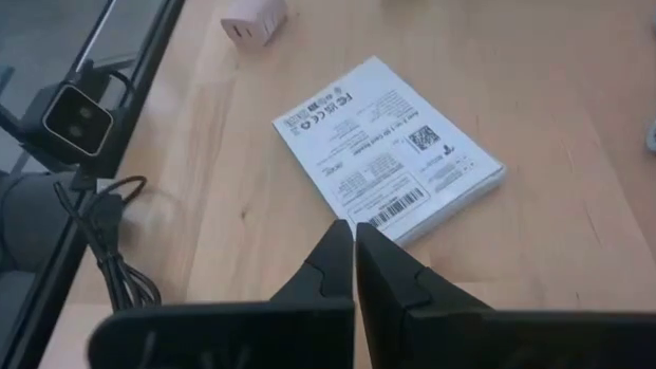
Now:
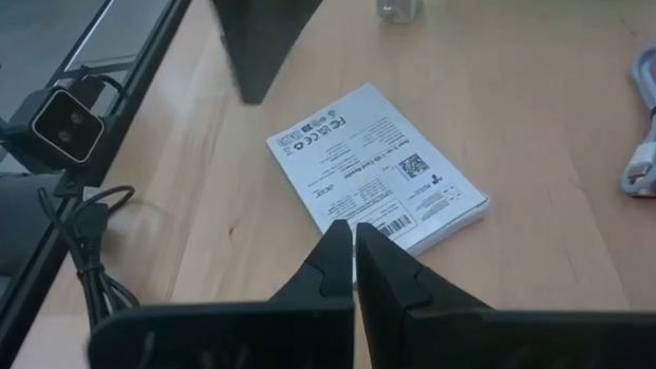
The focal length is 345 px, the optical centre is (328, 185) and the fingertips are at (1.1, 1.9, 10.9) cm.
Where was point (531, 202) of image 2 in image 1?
[550, 167]
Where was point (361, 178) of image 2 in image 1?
[371, 154]
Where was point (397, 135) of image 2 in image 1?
[406, 108]
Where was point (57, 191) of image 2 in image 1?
[73, 186]
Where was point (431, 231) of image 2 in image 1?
[445, 202]
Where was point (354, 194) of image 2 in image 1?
[364, 170]
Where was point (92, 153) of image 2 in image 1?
[103, 146]
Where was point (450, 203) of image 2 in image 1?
[463, 173]
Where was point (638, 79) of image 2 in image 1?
out of view
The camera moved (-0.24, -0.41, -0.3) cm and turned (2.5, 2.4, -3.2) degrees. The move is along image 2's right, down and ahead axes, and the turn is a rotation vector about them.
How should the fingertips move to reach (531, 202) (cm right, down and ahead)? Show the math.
In image 1: (550, 167)
Lens distortion: small
Corrected for the turn = (550, 167) rotated by (-2.5, -2.4, 3.2) degrees = (530, 194)
Shift in y = 194 - 202 = -8 px, too small to triangulate
Estimated depth ≈ 18.7 cm
Right of the camera = (x - centre x) × depth / focal length = (531 - 328) × 18.7 / 345 = 11.0 cm
Down from the camera = (y - centre y) × depth / focal length = (202 - 185) × 18.7 / 345 = 0.9 cm
From the fingertips = (right, down, depth) - fingertips = (11.0, 0.9, 18.7) - (1.1, 1.9, 10.9) = (9.9, -1.0, 7.8) cm
Is that point where the fingertips would close? no
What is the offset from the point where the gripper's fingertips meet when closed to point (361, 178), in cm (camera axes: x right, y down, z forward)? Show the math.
In image 1: (371, 154)
Lens distortion: small
Corrected for the turn = (371, 154) rotated by (-2.5, -2.4, 3.2) degrees = (358, 171)
Shift in y = 171 - 178 = -7 px, too small to triangulate
Estimated depth ≈ 19.9 cm
Right of the camera = (x - centre x) × depth / focal length = (361 - 328) × 19.9 / 345 = 1.9 cm
Down from the camera = (y - centre y) × depth / focal length = (178 - 185) × 19.9 / 345 = -0.4 cm
From the fingertips = (right, down, depth) - fingertips = (1.9, -0.4, 19.9) - (1.1, 1.9, 10.9) = (0.8, -2.3, 9.0) cm
Is that point where the fingertips would close? no
